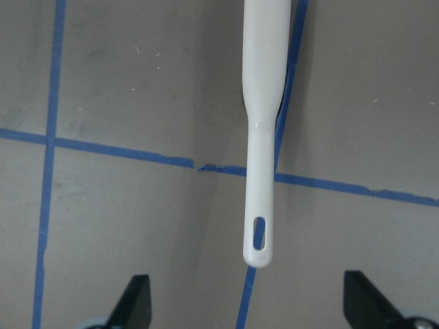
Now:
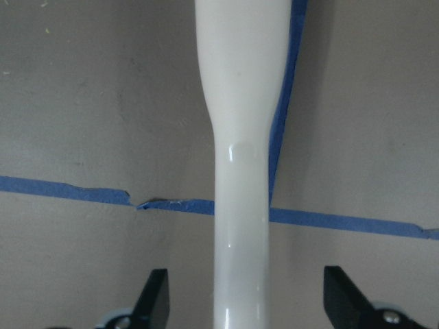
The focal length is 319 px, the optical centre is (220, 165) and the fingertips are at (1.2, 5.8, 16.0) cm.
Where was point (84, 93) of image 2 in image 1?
[174, 102]
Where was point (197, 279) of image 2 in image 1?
[230, 217]
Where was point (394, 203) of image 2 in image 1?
[351, 173]
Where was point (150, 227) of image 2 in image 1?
[204, 182]
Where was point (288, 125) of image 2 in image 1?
[286, 122]
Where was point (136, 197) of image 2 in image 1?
[197, 163]
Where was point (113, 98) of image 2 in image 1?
[190, 105]
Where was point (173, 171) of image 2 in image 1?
[220, 147]
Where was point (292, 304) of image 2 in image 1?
[288, 237]
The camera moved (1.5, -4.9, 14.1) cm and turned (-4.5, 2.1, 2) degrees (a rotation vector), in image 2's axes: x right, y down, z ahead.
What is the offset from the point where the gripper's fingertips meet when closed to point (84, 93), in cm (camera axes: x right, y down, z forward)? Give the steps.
In image 1: (174, 102)
Lens distortion: small
Without the rotation = (174, 102) rotated by (4.5, -2.1, -2) degrees = (158, 77)
Parallax in x = 158 - 84 = 74 px
Pixels from centre = 158 - 220 = -62 px
Depth = (focal length · move right - pixels from centre · move ahead) / parallax = (319 · 1.5 - (-62) · 14.1) / 74 = (478.5 - (-874.2)) / 74 = 1352.7 / 74 = 18.3 cm
Right of the camera = (x - centre x) · depth / focal length = (84 - 220) · 18.3 / 319 = -7.8 cm
Down from the camera = (y - centre y) · depth / focal length = (93 - 165) · 18.3 / 319 = -4.1 cm
Offset = (right, down, depth) - fingertips = (-7.8, -4.1, 18.3) - (1.2, 5.8, 16.0) = (-9.0, -9.9, 2.3) cm
Between the fingers? no
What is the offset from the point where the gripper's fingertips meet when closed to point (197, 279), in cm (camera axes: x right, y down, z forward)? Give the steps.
In image 1: (230, 217)
Lens distortion: small
Without the rotation = (230, 217) rotated by (4.5, -2.1, -2) degrees = (220, 191)
Parallax in y = 191 - 279 = -88 px
Pixels from centre = 191 - 165 = 26 px
Depth = (focal length · move down - pixels from centre · move ahead) / parallax = (319 · (-4.9) - 26 · 14.1) / (-88) = (-1563.1 - 366.6) / (-88) = -1929.7 / (-88) = 21.9 cm
Right of the camera = (x - centre x) · depth / focal length = (197 - 220) · 21.9 / 319 = -1.6 cm
Down from the camera = (y - centre y) · depth / focal length = (279 - 165) · 21.9 / 319 = 7.8 cm
Offset = (right, down, depth) - fingertips = (-1.6, 7.8, 21.9) - (1.2, 5.8, 16.0) = (-2.8, 2.0, 5.9) cm
Between the fingers? no
